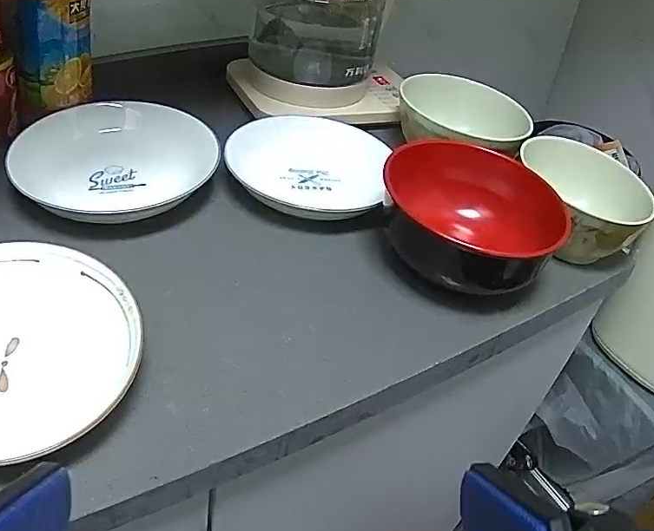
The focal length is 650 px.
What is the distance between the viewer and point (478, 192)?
1.970 feet

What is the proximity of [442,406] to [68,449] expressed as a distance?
0.332 m

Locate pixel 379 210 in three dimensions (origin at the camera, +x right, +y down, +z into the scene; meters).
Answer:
(0.051, -0.054, 0.633)

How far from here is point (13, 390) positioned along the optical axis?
1.296 feet

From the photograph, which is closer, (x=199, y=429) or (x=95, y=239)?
(x=199, y=429)

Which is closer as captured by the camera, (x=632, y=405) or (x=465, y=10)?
(x=632, y=405)

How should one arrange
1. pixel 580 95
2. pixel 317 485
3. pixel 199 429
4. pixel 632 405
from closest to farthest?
pixel 199 429 → pixel 317 485 → pixel 632 405 → pixel 580 95

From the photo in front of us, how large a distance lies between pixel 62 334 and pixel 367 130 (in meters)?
0.451

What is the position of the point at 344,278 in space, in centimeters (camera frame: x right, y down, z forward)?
(1.5, 1.1, 54.7)

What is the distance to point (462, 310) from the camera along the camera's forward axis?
543mm

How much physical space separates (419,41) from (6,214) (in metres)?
0.705

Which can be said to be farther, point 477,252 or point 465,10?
point 465,10

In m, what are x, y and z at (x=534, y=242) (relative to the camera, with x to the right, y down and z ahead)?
(0.184, -0.022, 0.555)

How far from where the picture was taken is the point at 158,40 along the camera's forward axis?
2.438 feet

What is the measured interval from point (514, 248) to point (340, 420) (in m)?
0.237

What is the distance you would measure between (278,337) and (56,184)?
267mm

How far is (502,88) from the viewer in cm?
119.9

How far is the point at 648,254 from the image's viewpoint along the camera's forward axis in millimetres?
803

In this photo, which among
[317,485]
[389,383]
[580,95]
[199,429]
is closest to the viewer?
[199,429]

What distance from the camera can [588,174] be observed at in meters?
0.665

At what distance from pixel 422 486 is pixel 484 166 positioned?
36.6cm

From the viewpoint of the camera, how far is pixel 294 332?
489mm

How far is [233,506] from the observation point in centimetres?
46.6
